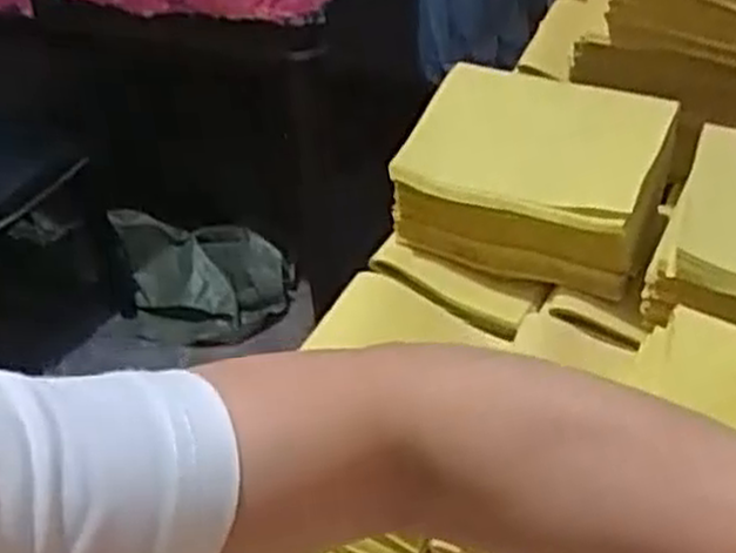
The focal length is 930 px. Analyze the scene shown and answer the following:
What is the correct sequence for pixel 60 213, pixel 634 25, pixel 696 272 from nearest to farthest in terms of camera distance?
pixel 696 272, pixel 634 25, pixel 60 213

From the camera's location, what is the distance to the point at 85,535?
0.734 ft

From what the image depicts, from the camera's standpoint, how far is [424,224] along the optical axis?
25.61 inches

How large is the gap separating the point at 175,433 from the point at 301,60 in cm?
151.6

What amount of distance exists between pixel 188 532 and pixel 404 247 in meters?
0.447

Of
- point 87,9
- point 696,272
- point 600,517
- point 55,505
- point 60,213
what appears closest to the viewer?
point 55,505

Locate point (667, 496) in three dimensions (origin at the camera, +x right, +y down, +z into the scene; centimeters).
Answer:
(8.5, 6.2, 25.8)

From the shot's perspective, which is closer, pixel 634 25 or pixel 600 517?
pixel 600 517

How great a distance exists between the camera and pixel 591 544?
0.874 feet

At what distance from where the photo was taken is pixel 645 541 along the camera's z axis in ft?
0.852

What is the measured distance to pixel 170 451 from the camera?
23.9cm

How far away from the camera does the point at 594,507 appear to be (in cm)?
26.3

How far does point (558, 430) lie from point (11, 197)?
6.036ft

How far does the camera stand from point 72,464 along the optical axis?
8.96 inches

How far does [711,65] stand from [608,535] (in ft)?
1.544

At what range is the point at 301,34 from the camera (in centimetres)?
164.0

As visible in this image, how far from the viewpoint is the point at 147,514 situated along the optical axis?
0.230 meters

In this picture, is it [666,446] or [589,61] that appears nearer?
[666,446]

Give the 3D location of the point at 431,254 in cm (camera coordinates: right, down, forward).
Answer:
(4.5, -1.6, 66.3)

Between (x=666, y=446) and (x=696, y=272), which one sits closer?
(x=666, y=446)

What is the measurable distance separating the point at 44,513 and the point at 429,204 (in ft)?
1.463

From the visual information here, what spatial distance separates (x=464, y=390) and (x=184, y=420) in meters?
0.085

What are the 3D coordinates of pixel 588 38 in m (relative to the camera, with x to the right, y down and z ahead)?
(0.159, -0.171, 0.669)
